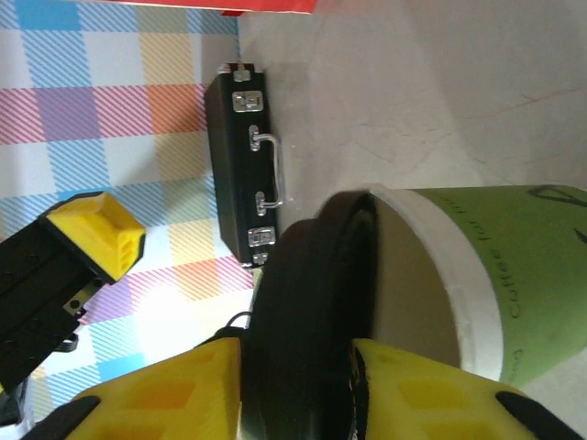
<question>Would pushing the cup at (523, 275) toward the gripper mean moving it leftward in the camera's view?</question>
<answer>Yes.</answer>
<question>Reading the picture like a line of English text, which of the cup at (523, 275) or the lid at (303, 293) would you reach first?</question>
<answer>The lid.</answer>
